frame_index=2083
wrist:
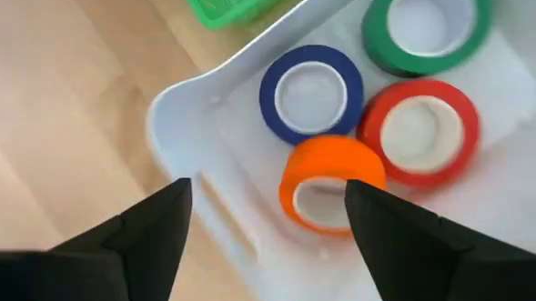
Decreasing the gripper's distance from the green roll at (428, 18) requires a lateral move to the right.
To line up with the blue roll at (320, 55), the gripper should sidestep right.
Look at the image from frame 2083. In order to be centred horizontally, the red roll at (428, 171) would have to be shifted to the left.
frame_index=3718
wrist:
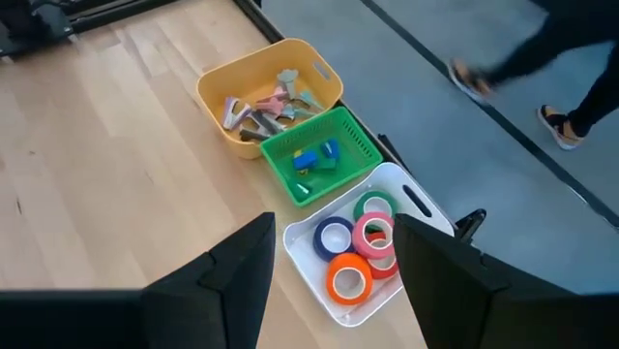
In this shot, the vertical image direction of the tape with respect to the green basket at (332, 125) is down.
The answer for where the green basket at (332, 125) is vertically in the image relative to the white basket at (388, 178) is up.
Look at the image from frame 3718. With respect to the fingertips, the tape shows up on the right side of the frame.
